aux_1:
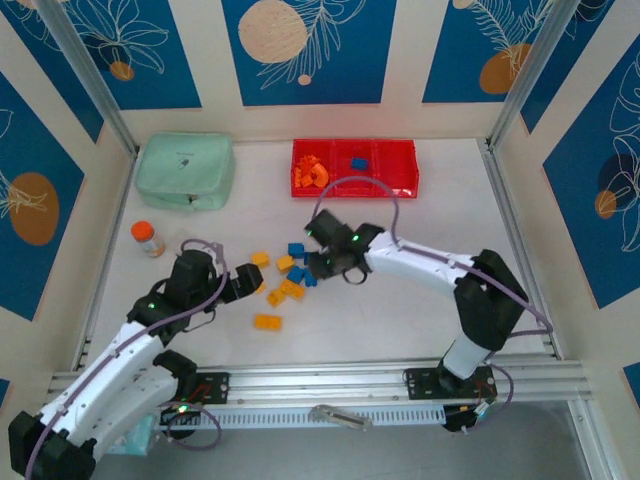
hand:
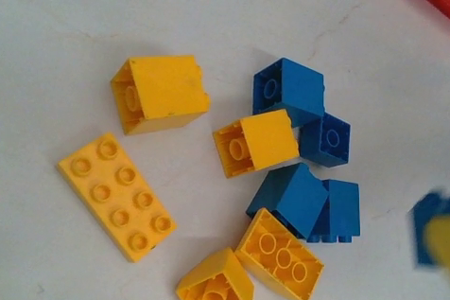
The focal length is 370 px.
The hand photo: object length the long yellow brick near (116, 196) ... 0.063 metres
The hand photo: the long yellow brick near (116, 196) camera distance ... 0.192 metres
